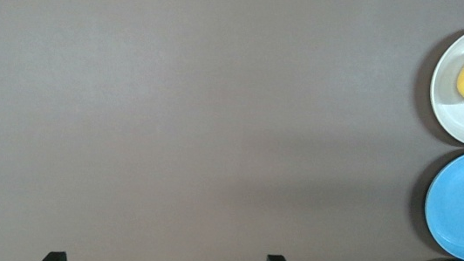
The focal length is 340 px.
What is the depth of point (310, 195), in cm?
59.7
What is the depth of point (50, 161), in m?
0.61
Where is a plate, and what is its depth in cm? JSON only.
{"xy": [446, 191], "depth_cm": 57.1}
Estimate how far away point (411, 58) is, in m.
0.56
